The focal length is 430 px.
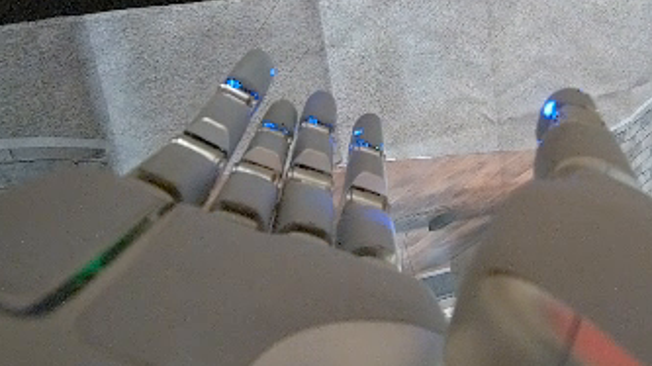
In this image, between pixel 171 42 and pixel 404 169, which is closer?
pixel 171 42

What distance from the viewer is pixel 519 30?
0.532 meters

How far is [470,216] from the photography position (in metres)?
0.582

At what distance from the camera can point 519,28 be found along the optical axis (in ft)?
1.742

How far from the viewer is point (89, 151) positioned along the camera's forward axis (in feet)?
1.570

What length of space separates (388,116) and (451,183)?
4.89 inches

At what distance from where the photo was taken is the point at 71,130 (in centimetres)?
47.1

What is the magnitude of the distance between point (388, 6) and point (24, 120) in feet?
1.272

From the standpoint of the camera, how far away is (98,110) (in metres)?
0.469

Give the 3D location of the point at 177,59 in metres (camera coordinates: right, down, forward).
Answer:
(-0.152, -0.121, 0.468)

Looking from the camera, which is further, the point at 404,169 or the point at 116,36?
the point at 404,169

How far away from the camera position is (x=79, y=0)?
18.19 inches

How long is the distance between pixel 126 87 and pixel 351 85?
0.235 meters

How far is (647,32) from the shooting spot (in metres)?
0.567

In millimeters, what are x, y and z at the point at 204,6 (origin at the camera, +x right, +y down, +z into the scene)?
(-124, -172, 459)

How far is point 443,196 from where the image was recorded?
567 mm

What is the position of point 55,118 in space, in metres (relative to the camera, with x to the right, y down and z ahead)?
(-0.261, -0.062, 0.467)

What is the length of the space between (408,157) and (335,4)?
0.195 metres

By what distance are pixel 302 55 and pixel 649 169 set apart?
0.568 m

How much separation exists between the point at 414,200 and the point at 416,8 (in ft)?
0.737
